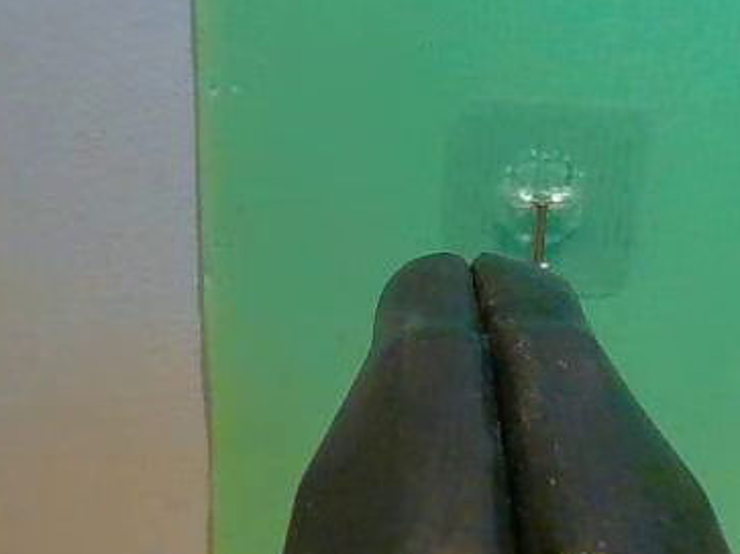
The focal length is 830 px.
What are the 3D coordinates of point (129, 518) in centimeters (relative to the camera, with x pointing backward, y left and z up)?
(-29.9, 8.5, -8.5)

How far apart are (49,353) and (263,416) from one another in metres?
0.07

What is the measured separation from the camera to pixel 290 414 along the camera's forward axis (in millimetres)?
272

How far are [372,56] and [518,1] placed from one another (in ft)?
0.14

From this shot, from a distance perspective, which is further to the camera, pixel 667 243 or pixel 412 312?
pixel 667 243

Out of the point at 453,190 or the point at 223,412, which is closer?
the point at 453,190

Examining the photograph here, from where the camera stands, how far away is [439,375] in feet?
0.23

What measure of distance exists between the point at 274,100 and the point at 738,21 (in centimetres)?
12.9

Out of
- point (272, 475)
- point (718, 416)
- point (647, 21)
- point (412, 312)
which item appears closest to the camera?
point (412, 312)

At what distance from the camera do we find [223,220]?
249mm

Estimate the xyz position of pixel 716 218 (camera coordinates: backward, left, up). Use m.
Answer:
(-0.229, -0.098, 0.016)

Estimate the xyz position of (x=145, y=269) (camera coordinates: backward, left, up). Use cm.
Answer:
(-26.1, 7.0, 0.2)

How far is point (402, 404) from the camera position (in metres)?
0.07

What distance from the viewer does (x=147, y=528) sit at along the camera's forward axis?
0.984 ft

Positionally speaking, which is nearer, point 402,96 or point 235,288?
point 402,96

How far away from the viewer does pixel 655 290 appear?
239mm

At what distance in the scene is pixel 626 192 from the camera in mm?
230

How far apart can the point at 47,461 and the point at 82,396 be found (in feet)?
0.10

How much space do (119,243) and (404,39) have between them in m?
0.11

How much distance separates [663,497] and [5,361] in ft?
0.86

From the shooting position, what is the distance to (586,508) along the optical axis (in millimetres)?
59

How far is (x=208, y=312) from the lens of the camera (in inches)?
10.31

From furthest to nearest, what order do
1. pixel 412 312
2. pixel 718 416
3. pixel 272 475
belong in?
pixel 272 475, pixel 718 416, pixel 412 312
